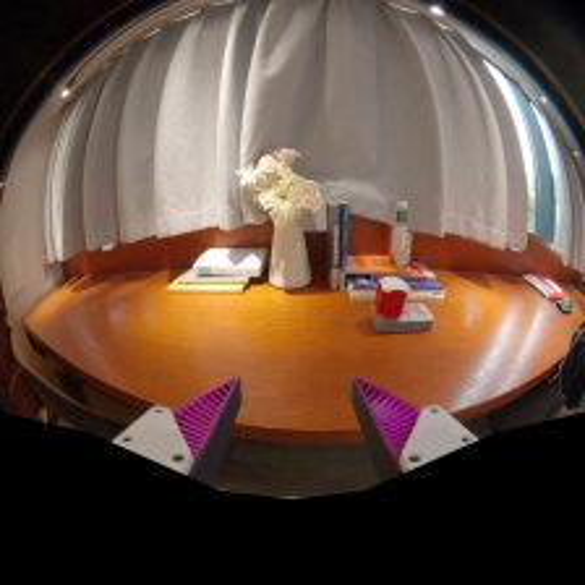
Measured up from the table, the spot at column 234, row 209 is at 23 centimetres.
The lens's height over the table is 28 centimetres.
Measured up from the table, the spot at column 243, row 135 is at 45 centimetres.
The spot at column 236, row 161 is 37 centimetres above the table.
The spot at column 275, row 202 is 25 centimetres above the table.
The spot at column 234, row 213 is 22 centimetres above the table.
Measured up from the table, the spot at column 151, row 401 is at 0 centimetres.
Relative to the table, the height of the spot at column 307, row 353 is 0 centimetres.
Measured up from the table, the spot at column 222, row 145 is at 43 centimetres.
